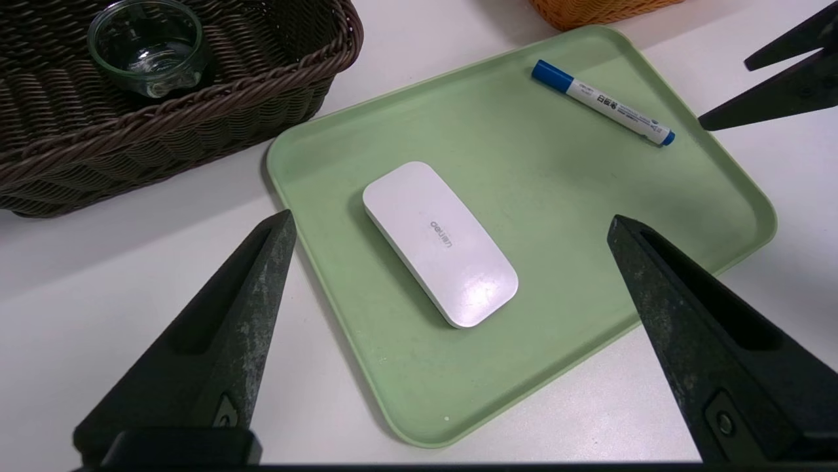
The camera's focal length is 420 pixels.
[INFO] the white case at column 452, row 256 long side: 12.8 cm
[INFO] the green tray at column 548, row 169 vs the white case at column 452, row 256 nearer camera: The white case
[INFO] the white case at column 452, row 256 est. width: 6.2 cm
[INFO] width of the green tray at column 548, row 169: 26.9 cm
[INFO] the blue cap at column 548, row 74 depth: 39.6 cm
